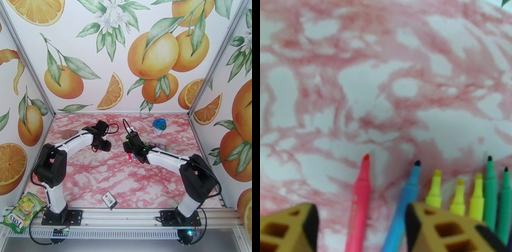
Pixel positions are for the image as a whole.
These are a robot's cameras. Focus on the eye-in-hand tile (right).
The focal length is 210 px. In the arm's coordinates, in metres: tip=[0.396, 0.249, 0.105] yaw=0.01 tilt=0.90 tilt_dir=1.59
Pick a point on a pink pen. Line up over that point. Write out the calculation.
Pink pen: pixel (358, 208)
Going straight down, the gripper lands at: (368, 209)
Gap right in the picture ≈ -0.009 m
Gap up in the picture ≈ 0.000 m
Picture right, in the arm's axes = (cos(yaw), sin(yaw)) = (cos(0.01), sin(0.01)) = (1.000, 0.010)
Picture up, in the arm's axes = (-sin(yaw), cos(yaw)) = (-0.010, 1.000)
Move = gap right · picture right + gap up · picture up = -0.009 · (1.000, 0.010) + 0.000 · (-0.010, 1.000) = (-0.009, 0.000) m
New position = tip + move = (0.396, 0.249) + (-0.009, 0.000) = (0.387, 0.249) m
Length of the move = √((-0.009)² + 0.000²) = 0.009 m
Lined up before moving (within 0.02 m)? 0.009 < 0.02, so yes
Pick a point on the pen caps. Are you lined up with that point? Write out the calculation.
Pen caps: pixel (363, 166)
Going straight down, the gripper lands at: (368, 209)
Gap right in the picture ≈ -0.005 m
Gap up in the picture ≈ 0.040 m
Picture right, in the arm's axes = (cos(yaw), sin(yaw)) = (cos(0.01), sin(0.01)) = (1.000, 0.010)
Picture up, in the arm's axes = (-sin(yaw), cos(yaw)) = (-0.010, 1.000)
Move = gap right · picture right + gap up · picture up = -0.005 · (1.000, 0.010) + 0.040 · (-0.010, 1.000) = (-0.005, 0.040) m
New position = tip + move = (0.396, 0.249) + (-0.005, 0.040) = (0.391, 0.289) m
Length of the move = √((-0.005)² + 0.040²) = 0.040 m
Lined up (within 0.02 m)? 0.040 ≥ 0.02, so no
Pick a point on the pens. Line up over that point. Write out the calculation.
Pens: pixel (474, 198)
Going straight down, the gripper lands at: (368, 209)
Gap right in the picture ≈ 0.105 m
Gap up in the picture ≈ -0.001 m
Picture right, in the arm's axes = (cos(yaw), sin(yaw)) = (cos(0.01), sin(0.01)) = (1.000, 0.010)
Picture up, in the arm's axes = (-sin(yaw), cos(yaw)) = (-0.010, 1.000)
Move = gap right · picture right + gap up · picture up = 0.105 · (1.000, 0.010) + (-0.001) · (-0.010, 1.000) = (0.105, 0.000) m
New position = tip + move = (0.396, 0.249) + (0.105, 0.000) = (0.501, 0.249) m
Length of the move = √(0.105² + 0.000²) = 0.105 m
Lined up before moving (within 0.02 m)? 0.105 ≥ 0.02, so no
